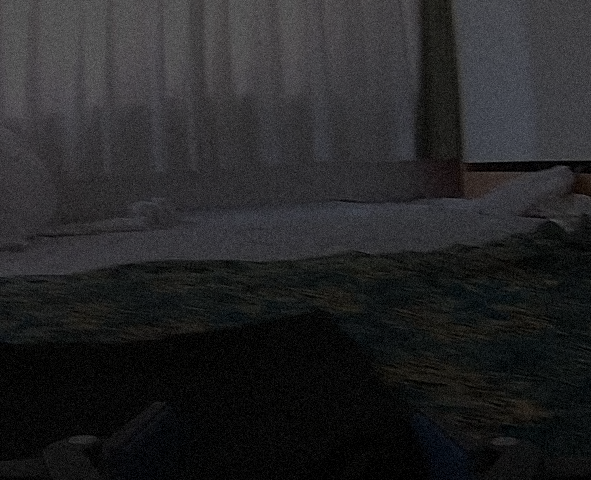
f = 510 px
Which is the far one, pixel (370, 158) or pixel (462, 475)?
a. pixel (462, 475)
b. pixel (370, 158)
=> b
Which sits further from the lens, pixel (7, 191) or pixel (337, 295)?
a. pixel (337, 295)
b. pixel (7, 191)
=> b
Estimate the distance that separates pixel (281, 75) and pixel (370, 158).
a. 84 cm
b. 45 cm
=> b
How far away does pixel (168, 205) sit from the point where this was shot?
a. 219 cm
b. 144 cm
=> b
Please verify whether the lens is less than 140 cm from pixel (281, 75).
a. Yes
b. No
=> b
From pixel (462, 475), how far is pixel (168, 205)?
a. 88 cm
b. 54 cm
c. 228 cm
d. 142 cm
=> d
